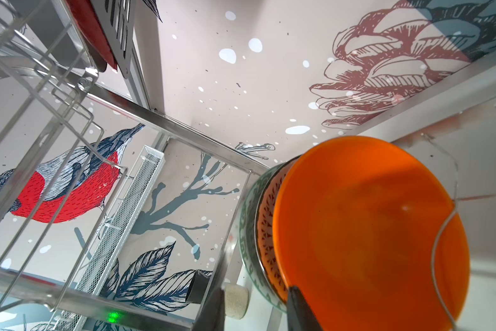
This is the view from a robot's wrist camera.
Where would you grab the dish rack at pixel x=68, y=304, its right or left side, to pull it out toward the nearest side edge of the image? Answer in JSON.

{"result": "left"}

For someone behind the camera facing the same way, is the plain orange bowl at pixel x=364, y=205 on their left-hand side? Answer in JSON.

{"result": "no"}

Suppose the planner flips the frame vertically. Which side, right or left, holds the dish rack at pixel x=68, y=304? Answer in JSON.

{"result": "left"}

